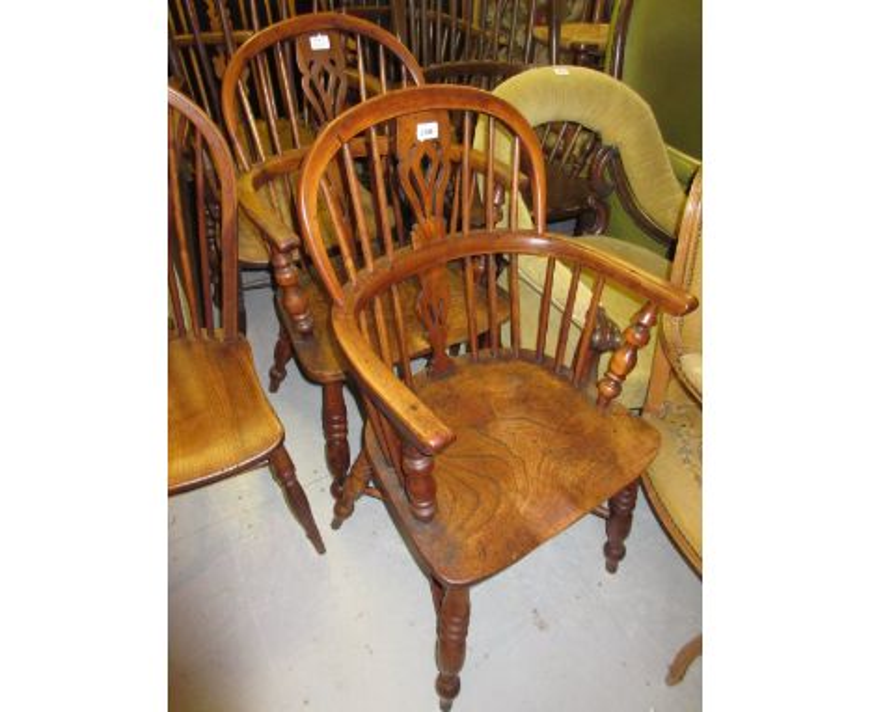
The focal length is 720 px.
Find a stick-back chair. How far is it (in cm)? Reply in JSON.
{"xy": [274, 155], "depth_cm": 150.8}
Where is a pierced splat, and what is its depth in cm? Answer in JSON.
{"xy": [429, 215], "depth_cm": 116.3}
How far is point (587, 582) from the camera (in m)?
1.382
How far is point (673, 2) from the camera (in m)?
1.743
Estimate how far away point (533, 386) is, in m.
1.227
